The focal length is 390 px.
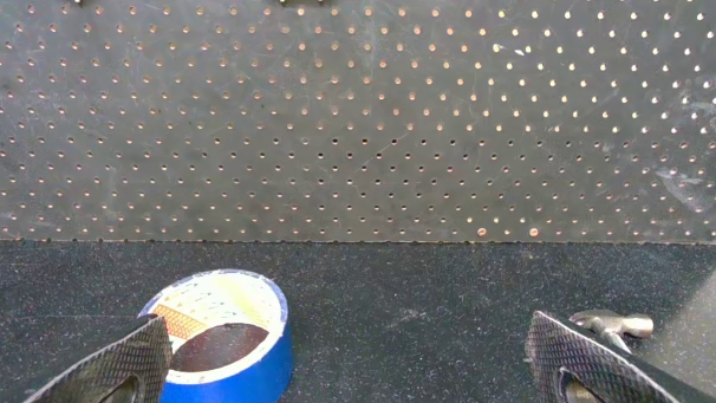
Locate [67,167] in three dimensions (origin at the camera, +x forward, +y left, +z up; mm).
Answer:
(343, 264, 31)

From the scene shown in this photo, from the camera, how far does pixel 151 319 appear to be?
8.9 centimetres

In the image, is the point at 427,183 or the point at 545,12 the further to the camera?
the point at 427,183

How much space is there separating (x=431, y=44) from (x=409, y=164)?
101 millimetres

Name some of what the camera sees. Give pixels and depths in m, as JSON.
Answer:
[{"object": "hammer", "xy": [612, 325], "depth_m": 0.280}, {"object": "blue tape roll", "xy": [215, 338], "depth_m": 0.280}, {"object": "pegboard", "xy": [351, 115], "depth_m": 0.327}]

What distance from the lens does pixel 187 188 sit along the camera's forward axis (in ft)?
1.162

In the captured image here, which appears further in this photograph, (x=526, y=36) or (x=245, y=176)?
(x=245, y=176)

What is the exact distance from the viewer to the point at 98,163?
34.3 centimetres

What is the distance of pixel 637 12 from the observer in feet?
0.978

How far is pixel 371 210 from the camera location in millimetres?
368

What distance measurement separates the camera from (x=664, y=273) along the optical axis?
35.2cm

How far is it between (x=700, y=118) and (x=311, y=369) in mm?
380

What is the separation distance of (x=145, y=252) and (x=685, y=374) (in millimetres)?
441

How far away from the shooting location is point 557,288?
0.332 meters

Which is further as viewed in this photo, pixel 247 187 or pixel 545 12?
pixel 247 187

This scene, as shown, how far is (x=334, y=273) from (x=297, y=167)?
0.331 ft

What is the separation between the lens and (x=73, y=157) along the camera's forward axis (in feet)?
1.113

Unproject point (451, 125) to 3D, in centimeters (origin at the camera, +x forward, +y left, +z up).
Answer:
(33.3, -8.0, 6.5)
